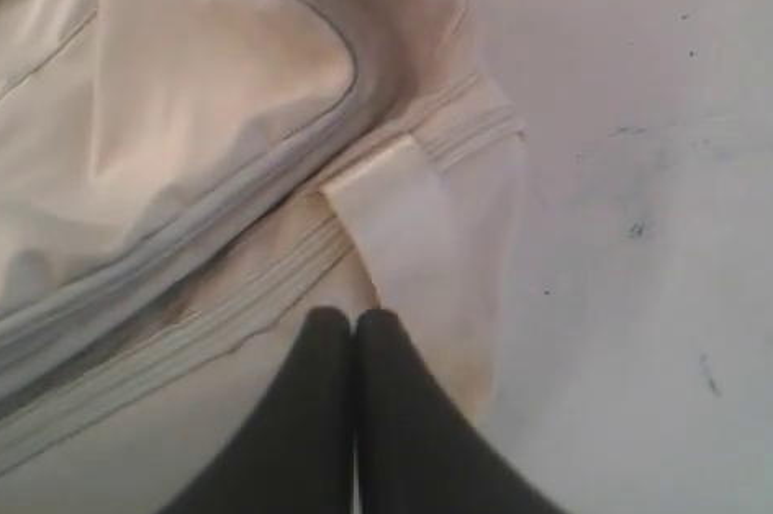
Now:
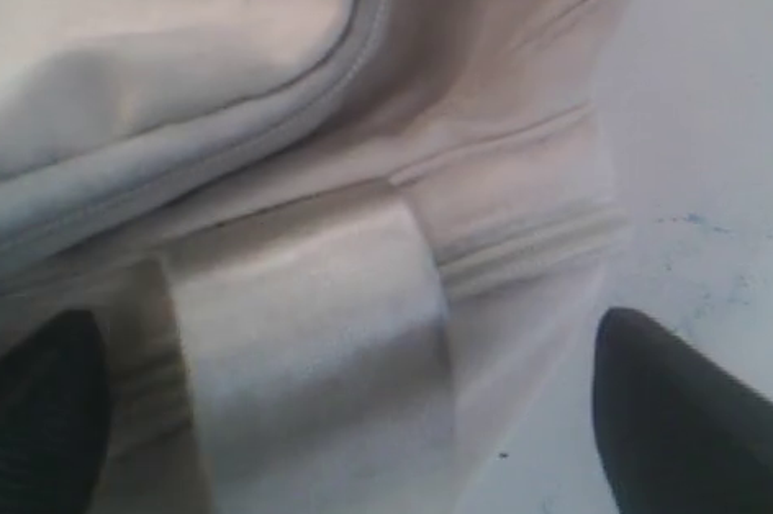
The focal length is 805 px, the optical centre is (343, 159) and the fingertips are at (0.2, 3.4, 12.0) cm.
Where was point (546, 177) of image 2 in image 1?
[466, 101]
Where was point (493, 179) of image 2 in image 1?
[442, 114]
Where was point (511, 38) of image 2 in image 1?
[433, 57]
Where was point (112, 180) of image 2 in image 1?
[280, 158]
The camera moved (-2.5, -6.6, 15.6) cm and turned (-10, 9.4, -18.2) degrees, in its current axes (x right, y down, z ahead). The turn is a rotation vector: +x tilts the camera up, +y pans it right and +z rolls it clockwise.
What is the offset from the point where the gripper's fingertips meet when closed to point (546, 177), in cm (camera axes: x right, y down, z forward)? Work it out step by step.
Match in image 1: (466, 101)
Lens distortion: small
Without the rotation = (466, 101) rotated by (10, -9.4, 18.2) degrees = (371, -18)
Disparity in y = -18 - 177 = -195 px
Pixels from centre = -18 - 159 = -177 px
Depth = (focal length × move down - pixels from centre × move ahead) / disparity = (805 × (-6.6) - (-177) × 15.6) / (-195) = (-5313 - (-2761.2)) / (-195) = -2551.8 / (-195) = 13.1 cm
Right of the camera = (x - centre x) × depth / focal length = (546 - 343) × 13.1 / 805 = 3.3 cm
Down from the camera = (y - centre y) × depth / focal length = (177 - 159) × 13.1 / 805 = 0.3 cm
Offset = (right, down, depth) - fingertips = (3.3, 0.3, 13.1) - (0.2, 3.4, 12.0) = (3.1, -3.1, 1.1) cm
Is that point where the fingertips would close? no
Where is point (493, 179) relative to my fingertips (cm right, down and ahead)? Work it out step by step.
Match in image 1: (442, 114)
Lens distortion: small
Without the rotation = (442, 114) rotated by (10, -9.4, 18.2) degrees = (344, -14)
Disparity in y = -14 - 179 = -193 px
Pixels from centre = -14 - 159 = -173 px
Depth = (focal length × move down - pixels from centre × move ahead) / disparity = (805 × (-6.6) - (-173) × 15.6) / (-193) = (-5313 - (-2698.8)) / (-193) = -2614.2 / (-193) = 13.5 cm
Right of the camera = (x - centre x) × depth / focal length = (493 - 343) × 13.5 / 805 = 2.5 cm
Down from the camera = (y - centre y) × depth / focal length = (179 - 159) × 13.5 / 805 = 0.3 cm
Offset = (right, down, depth) - fingertips = (2.5, 0.3, 13.5) - (0.2, 3.4, 12.0) = (2.3, -3.1, 1.5) cm
Is that point where the fingertips would close? no
